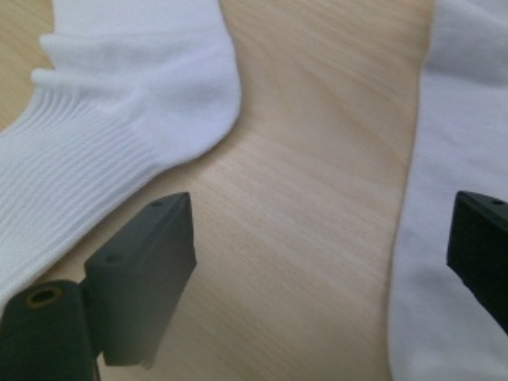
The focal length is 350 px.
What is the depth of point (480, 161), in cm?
13.5
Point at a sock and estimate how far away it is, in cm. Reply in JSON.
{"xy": [132, 108], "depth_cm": 15.2}
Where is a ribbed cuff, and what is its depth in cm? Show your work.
Pixel: (86, 18)
Endpoints: (54, 18), (221, 18)
Size in the image = 221 − 54 = 167 px
True size ≈ 8.6 cm
Distance = focal length × true size ÷ size in the image = 350 × 8.6 ÷ 167 = 18.0 cm
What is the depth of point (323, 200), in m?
0.134
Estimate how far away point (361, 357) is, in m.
0.115
